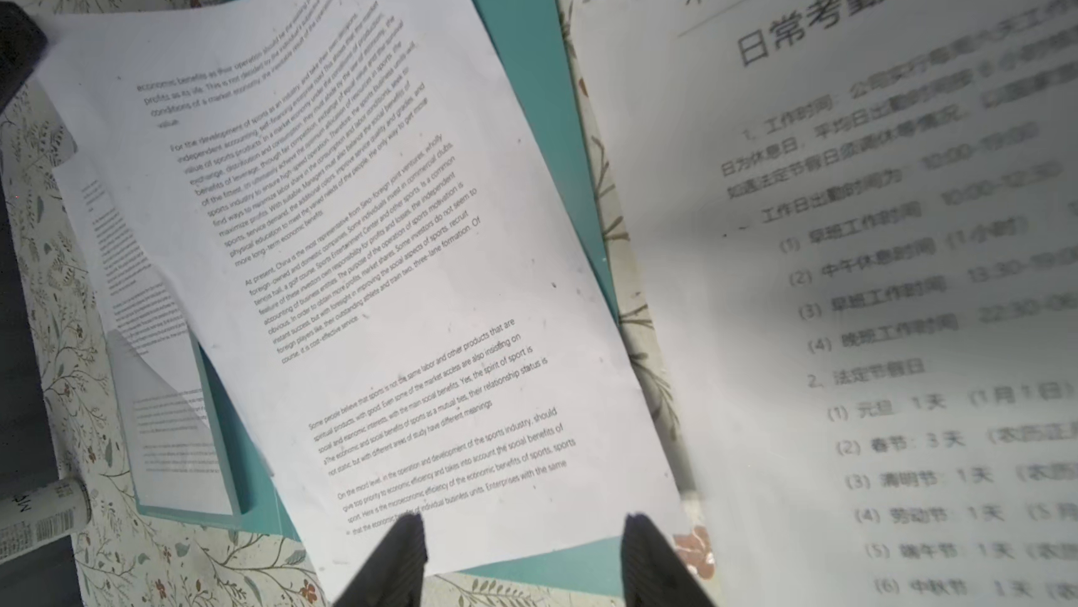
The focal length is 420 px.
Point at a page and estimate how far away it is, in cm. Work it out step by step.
Pixel: (335, 195)
Edge pixels: (239, 1), (488, 562)
Size in pixels = √((488 − 239)² + (562 − 1)²) = 614 px
Actual size ≈ 30.8 cm
Distance = focal length × actual size / size in pixels = 420 × 30.8 / 614 = 21.1 cm
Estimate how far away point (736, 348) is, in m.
0.138
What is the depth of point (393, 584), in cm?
7.3
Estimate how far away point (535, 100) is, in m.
0.162
